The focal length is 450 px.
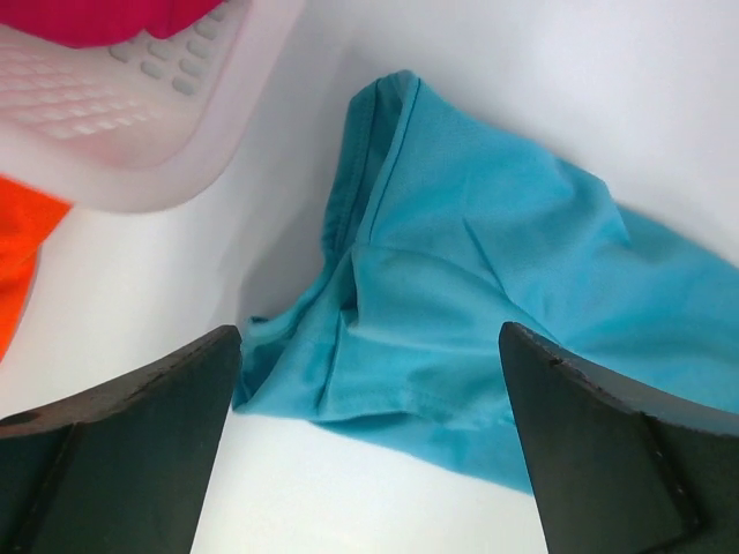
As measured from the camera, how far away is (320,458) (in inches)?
11.21

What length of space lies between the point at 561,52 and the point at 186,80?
20.4 cm

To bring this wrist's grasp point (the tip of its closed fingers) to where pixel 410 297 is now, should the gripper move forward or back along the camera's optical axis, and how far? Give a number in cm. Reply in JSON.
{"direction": "forward", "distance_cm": 6.1}

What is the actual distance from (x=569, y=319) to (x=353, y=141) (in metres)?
0.147

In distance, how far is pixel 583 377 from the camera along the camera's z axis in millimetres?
96

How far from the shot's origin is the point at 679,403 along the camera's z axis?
3.25 inches

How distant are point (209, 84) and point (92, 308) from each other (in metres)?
0.136

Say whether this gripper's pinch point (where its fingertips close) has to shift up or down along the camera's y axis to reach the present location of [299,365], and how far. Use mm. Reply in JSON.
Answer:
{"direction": "down", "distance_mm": 25}

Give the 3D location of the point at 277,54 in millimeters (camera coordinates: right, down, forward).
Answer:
(-31, -72, 143)

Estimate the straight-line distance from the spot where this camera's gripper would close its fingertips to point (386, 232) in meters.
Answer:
0.069

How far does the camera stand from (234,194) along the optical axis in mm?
243

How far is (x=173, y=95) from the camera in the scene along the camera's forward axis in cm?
22.3

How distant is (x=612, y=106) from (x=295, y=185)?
191 millimetres

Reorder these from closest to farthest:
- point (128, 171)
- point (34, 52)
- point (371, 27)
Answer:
point (128, 171) → point (34, 52) → point (371, 27)

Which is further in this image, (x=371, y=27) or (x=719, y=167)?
(x=719, y=167)

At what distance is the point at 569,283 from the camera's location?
0.225m

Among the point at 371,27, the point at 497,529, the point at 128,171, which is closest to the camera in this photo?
the point at 128,171

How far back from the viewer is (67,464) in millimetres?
66

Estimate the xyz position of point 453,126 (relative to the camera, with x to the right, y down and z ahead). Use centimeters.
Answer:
(3.6, -6.9, 20.2)

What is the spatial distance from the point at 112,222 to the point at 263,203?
80 millimetres

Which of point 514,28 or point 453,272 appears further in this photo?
point 514,28

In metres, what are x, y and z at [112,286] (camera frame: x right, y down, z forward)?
(-0.142, 0.003, 0.244)

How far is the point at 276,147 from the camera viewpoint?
24.1cm

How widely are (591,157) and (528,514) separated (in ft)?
0.809

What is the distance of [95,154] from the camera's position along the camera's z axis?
0.141 meters

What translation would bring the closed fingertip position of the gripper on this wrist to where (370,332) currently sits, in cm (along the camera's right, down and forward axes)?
(0.0, 0.7, 6.1)

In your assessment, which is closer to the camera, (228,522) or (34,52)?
(34,52)
